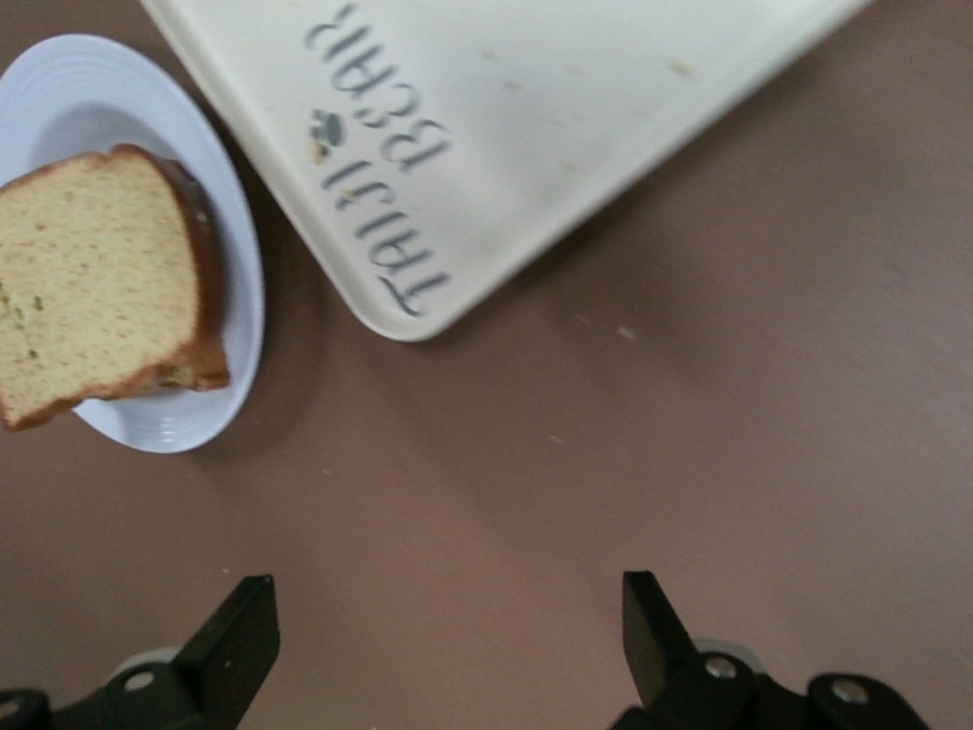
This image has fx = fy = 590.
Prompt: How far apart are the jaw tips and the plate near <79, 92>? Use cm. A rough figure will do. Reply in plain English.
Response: The plate near <79, 92> sits 32 centimetres from the gripper's fingertips.

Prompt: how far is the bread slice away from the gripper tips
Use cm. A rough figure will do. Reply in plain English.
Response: Measured at the fingertips, my distance to the bread slice is 23 centimetres.

